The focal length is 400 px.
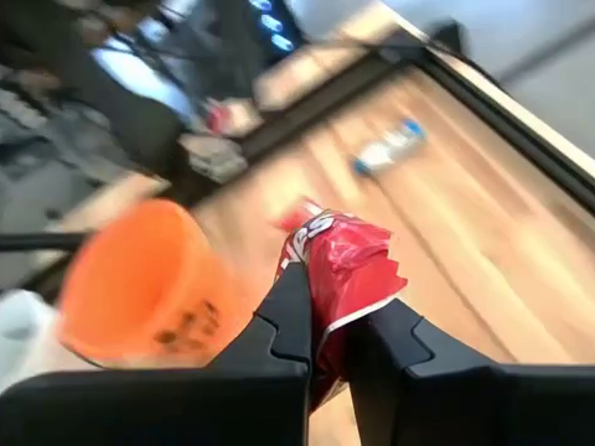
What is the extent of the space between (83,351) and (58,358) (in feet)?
0.410

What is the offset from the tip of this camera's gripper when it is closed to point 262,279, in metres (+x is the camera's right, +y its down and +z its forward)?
(-0.054, 0.051, 0.386)

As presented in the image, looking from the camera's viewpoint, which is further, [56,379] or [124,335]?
[124,335]

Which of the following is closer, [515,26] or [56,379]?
[56,379]

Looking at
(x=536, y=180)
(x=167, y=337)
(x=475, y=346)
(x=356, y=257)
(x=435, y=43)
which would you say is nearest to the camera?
(x=356, y=257)

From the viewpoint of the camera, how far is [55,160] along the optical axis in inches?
83.83

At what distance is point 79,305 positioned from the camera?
41.6 cm

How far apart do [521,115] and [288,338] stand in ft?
1.513

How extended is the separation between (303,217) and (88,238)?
0.338 meters

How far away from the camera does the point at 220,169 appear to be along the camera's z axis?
1.968ft

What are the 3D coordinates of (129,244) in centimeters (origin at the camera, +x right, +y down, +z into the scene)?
(-19.0, 2.4, 45.7)

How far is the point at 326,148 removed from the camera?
559mm

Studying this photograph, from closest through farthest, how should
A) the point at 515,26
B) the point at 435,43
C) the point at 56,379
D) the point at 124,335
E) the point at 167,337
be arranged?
the point at 56,379 < the point at 167,337 < the point at 124,335 < the point at 435,43 < the point at 515,26

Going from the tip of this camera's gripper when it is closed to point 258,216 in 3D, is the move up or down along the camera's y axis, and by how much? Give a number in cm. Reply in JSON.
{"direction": "up", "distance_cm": 2.7}

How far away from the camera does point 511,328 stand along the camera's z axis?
0.345 metres

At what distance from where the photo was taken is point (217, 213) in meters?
0.592

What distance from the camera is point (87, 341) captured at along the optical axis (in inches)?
15.35

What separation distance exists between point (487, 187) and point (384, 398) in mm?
404

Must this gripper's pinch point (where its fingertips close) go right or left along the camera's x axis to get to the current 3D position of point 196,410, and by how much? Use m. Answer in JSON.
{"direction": "left", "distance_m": 0.019}

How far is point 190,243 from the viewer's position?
38.0cm

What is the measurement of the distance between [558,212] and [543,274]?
0.065 meters

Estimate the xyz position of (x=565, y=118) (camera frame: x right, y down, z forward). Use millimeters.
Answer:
(895, -349, 1328)

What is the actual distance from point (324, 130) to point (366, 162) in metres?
0.120

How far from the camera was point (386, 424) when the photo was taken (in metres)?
0.068

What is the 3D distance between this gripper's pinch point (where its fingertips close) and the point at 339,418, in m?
0.311

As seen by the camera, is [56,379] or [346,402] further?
[346,402]

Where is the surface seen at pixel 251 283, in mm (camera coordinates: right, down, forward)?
(-57, 74, 499)
